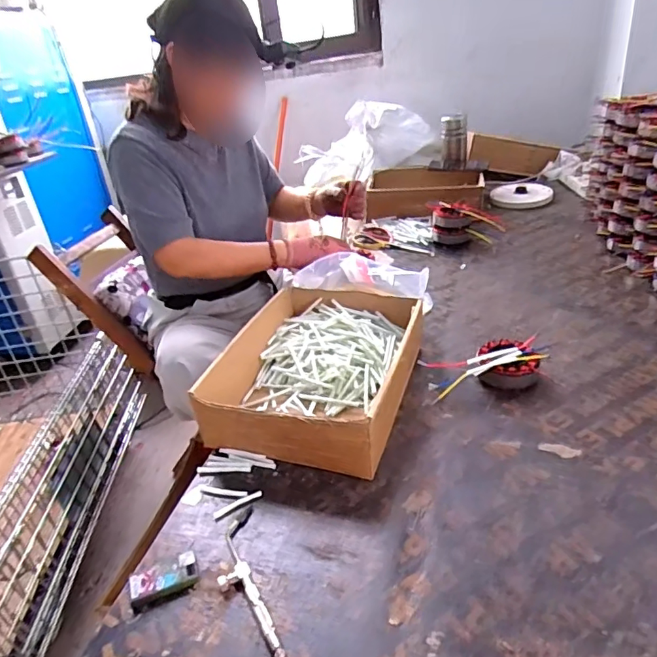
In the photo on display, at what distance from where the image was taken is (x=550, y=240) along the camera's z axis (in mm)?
1180

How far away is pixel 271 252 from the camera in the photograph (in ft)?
3.28

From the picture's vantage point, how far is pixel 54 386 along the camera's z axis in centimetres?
173.3

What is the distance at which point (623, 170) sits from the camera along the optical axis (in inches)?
39.48

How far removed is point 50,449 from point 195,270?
1.710ft

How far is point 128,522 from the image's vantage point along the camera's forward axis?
4.480 ft

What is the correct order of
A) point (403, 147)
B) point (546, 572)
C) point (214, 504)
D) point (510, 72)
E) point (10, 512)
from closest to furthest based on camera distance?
point (546, 572) → point (214, 504) → point (10, 512) → point (403, 147) → point (510, 72)

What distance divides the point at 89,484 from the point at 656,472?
112.9 cm

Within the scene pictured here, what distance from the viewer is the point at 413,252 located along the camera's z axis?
1.19 meters

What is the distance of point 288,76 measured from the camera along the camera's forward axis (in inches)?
77.96

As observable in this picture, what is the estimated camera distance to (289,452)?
0.63 m

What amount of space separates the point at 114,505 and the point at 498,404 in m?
1.11

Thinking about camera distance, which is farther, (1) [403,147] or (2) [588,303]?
(1) [403,147]

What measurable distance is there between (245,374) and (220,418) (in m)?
0.13

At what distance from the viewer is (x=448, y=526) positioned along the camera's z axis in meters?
0.55

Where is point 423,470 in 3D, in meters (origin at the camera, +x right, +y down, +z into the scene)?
(0.114, 0.169, 0.617)

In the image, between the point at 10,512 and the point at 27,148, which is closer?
the point at 10,512

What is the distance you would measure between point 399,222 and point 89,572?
44.66 inches

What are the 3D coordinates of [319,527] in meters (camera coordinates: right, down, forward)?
(-0.010, 0.217, 0.564)

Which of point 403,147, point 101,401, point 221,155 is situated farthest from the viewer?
point 403,147

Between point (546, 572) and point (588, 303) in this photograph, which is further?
point (588, 303)

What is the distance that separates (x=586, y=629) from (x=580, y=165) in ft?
4.16

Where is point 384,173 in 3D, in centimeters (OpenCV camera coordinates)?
(15.7, -43.9, 145.6)
